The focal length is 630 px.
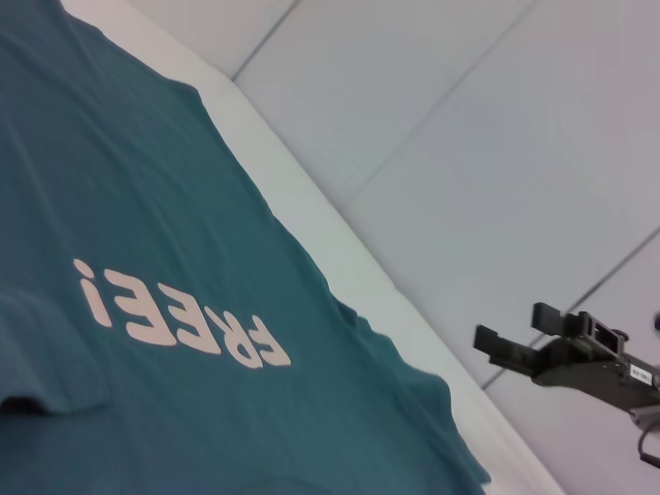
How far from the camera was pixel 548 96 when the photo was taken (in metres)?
0.917

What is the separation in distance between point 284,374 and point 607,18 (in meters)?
0.759

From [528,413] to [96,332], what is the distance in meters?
0.689

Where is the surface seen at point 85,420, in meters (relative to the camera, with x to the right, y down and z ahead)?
(-0.094, 0.066, 0.249)

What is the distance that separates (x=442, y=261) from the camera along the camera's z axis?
3.126 ft

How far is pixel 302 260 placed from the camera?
636 mm

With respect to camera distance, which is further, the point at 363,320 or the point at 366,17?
the point at 366,17

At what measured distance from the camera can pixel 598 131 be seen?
0.872 metres

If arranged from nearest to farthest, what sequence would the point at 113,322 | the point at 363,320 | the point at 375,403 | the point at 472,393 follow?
the point at 113,322, the point at 375,403, the point at 363,320, the point at 472,393

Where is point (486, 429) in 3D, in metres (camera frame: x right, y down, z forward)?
(0.185, 0.202, 0.722)

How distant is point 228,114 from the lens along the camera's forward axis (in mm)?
956

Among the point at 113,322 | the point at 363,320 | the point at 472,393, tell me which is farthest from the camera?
the point at 472,393

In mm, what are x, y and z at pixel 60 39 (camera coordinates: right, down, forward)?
(-246, -200, 595)

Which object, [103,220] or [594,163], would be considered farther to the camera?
[594,163]

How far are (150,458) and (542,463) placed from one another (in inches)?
26.92

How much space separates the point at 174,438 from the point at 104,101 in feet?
1.221

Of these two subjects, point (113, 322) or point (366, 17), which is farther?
point (366, 17)

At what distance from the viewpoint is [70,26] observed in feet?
2.090

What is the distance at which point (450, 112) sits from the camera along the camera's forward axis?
992 millimetres

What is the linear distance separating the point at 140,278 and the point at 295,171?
2.220 ft

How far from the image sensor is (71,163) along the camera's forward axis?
16.55 inches

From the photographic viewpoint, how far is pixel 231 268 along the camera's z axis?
1.615ft

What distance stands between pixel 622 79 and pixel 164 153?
642mm
